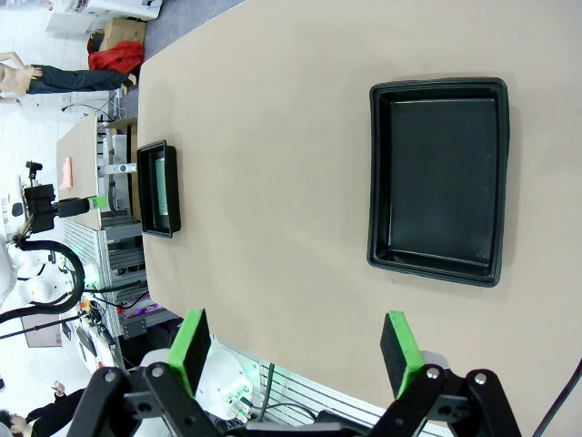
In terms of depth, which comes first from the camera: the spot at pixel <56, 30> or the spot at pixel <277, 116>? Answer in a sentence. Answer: Between the spot at pixel <56, 30> and the spot at pixel <277, 116>, the lens is nearest to the spot at pixel <277, 116>.
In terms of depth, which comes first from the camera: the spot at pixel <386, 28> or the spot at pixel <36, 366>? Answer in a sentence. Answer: Between the spot at pixel <386, 28> and the spot at pixel <36, 366>, the lens is nearest to the spot at pixel <386, 28>.
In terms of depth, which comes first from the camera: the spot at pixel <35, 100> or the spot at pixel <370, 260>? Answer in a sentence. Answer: Between the spot at pixel <35, 100> and the spot at pixel <370, 260>, the lens is nearest to the spot at pixel <370, 260>.
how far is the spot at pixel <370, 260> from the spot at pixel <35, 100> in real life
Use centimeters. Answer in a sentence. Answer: The spot at pixel <35, 100> and the spot at pixel <370, 260> are 333.2 centimetres apart.
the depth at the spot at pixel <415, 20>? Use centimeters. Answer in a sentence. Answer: Seen from the camera, the spot at pixel <415, 20> lies at a depth of 28.9 centimetres.
